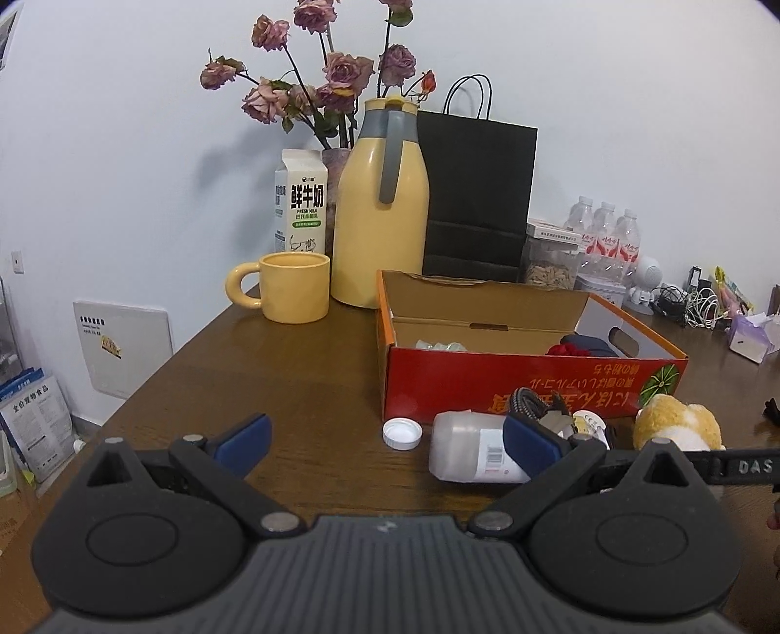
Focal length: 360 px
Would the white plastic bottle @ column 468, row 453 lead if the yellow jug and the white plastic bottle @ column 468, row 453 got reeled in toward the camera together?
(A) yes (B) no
(A)
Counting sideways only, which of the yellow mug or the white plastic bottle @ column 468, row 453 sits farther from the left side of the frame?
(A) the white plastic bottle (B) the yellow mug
(A)
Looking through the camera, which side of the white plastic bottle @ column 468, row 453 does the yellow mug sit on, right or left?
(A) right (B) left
(B)
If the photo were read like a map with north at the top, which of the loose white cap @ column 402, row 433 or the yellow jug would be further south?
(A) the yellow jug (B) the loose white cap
(B)
